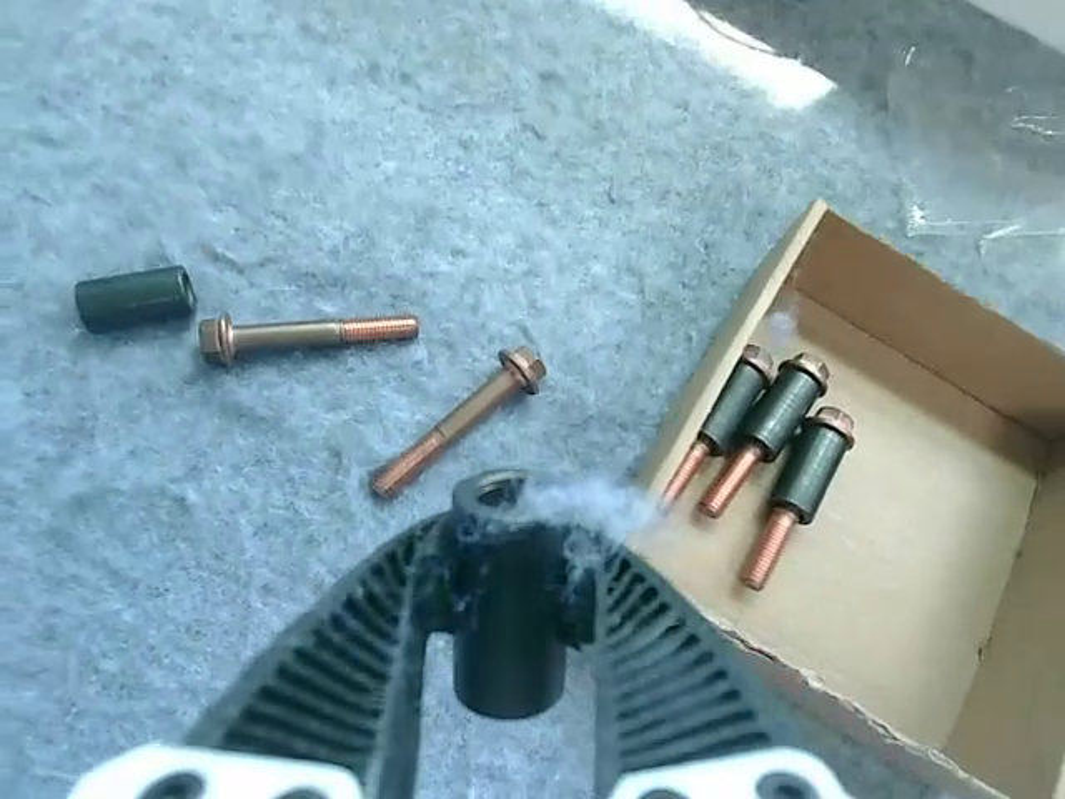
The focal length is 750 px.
1. What does the short dark cylindrical metal sleeve at (153,295) measure across?
1.7 cm
2. I'd like the distance from the camera to the long copper-coloured flanged bolt at (523,370).
27.2 cm
